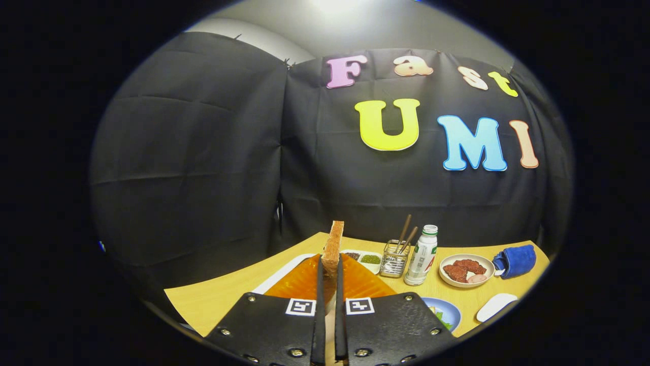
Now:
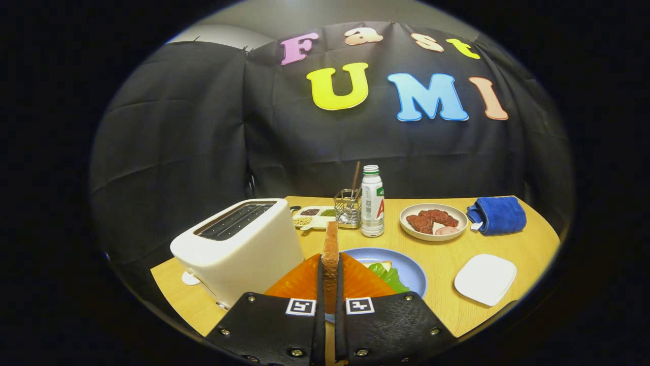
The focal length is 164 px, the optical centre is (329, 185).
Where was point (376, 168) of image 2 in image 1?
[434, 229]
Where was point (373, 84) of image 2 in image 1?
[423, 126]
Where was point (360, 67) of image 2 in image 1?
[411, 104]
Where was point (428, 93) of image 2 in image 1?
[474, 140]
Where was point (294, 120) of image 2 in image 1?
[338, 154]
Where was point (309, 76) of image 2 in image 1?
[357, 107]
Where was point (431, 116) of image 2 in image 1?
[475, 166]
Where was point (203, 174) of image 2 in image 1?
[231, 196]
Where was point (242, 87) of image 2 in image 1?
[283, 105]
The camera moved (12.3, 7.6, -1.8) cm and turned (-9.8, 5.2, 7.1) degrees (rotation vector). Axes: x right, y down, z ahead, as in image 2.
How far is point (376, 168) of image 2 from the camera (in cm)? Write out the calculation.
In image 1: (434, 229)
Lens distortion: too large to triangulate
Depth by eye ≈ 37.0 cm
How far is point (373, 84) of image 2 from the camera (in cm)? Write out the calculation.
In image 1: (423, 126)
Lens distortion: too large to triangulate
Depth by eye ≈ 57.9 cm
